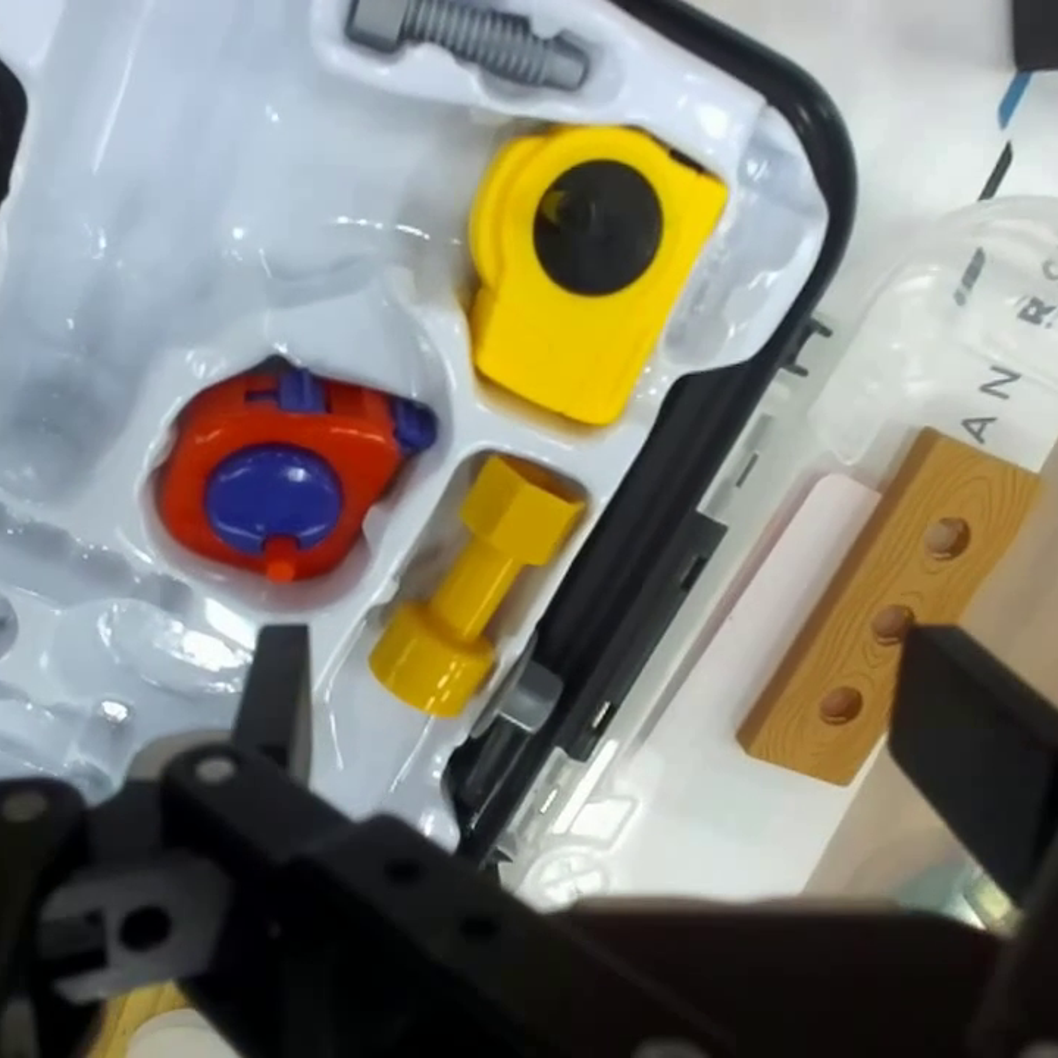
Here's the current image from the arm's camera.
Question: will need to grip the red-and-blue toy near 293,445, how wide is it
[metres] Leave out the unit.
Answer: 0.051

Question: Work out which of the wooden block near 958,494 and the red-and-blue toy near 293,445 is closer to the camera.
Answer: red-and-blue toy

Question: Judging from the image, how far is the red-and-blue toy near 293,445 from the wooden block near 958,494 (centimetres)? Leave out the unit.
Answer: 18.9

